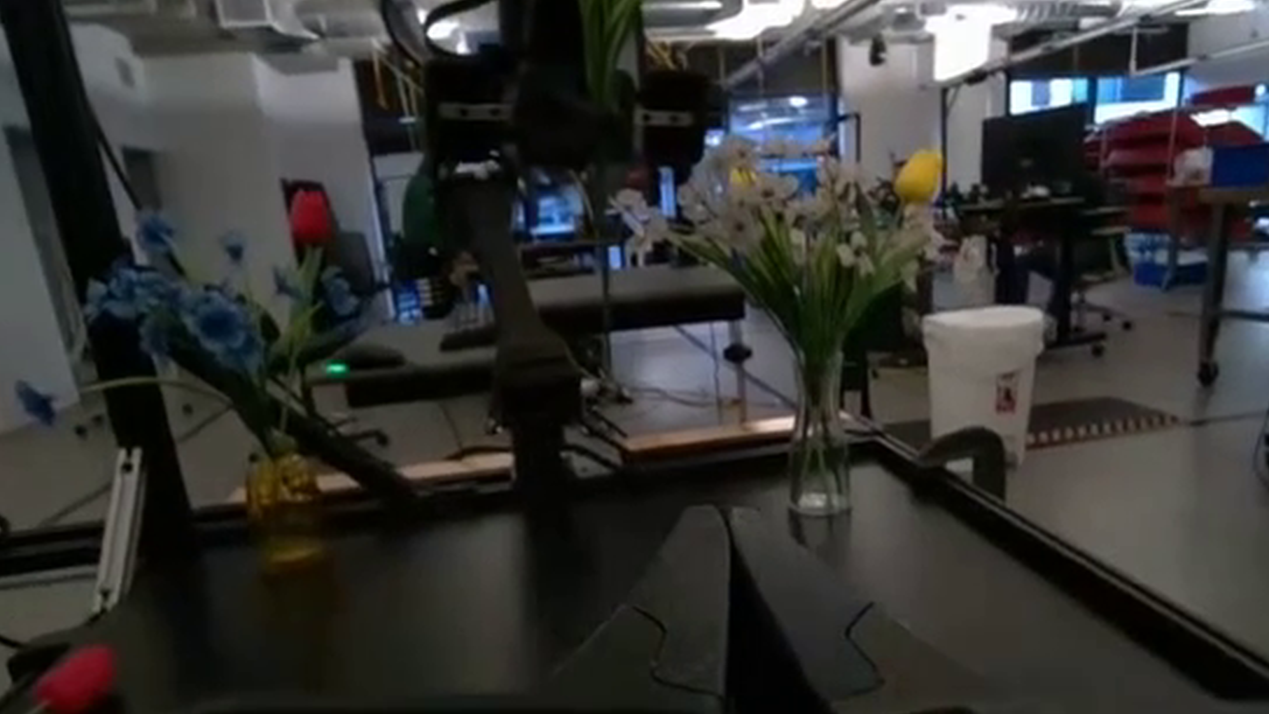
Of the amber vase located at column 283, row 495 and the white bin, the one in front from the camera's view is the amber vase.
In this image, the depth of the red bloom located at column 75, row 684 is roughly 46 cm.
From one end to the other, the amber vase located at column 283, row 495 is roughly 10 cm.
